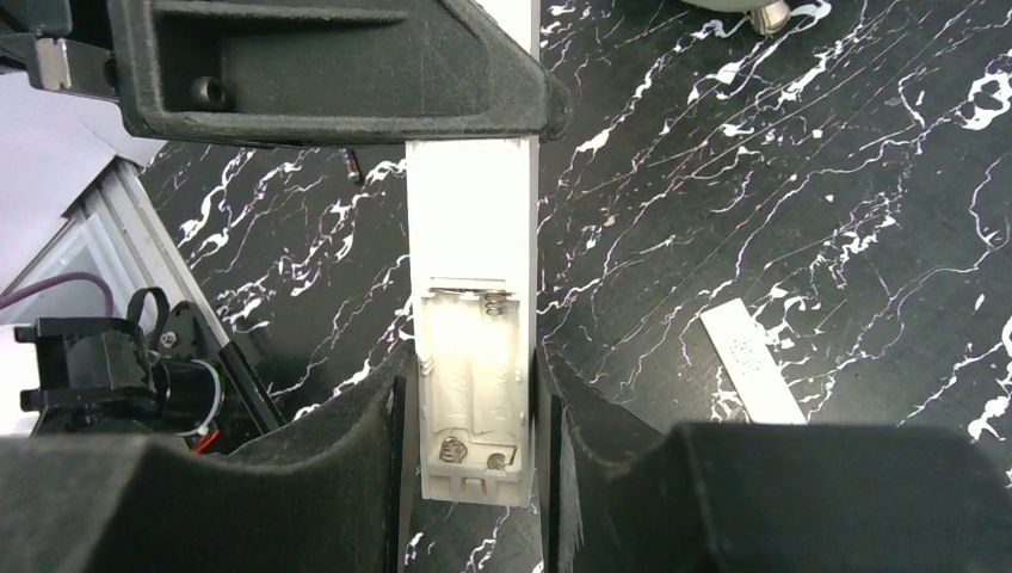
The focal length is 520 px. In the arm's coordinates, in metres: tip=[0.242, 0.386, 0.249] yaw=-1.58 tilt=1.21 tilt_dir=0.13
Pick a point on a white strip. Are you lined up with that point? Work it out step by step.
White strip: pixel (732, 328)
Where the gripper would land if lowered vertically: (479, 353)
Gap right in the picture ~ 0.088 m
Gap up in the picture ~ 0.051 m
Picture right, in the arm's axes = (cos(yaw), sin(yaw)) = (cos(-1.58), sin(-1.58)) = (-0.009, -1.000)
Picture up, in the arm's axes = (-sin(yaw), cos(yaw)) = (1.000, -0.009)
Move = gap right * picture right + gap up * picture up = 0.088 * (-0.009, -1.000) + 0.051 * (1.000, -0.009) = (0.050, -0.088) m
Target = tip + move = (0.242, 0.386) + (0.050, -0.088) = (0.292, 0.298) m
Length of the move = sqrt(0.050**2 + (-0.088)**2) = 0.101 m
Lined up (within 0.02 m)? 0.101 >= 0.02, so no
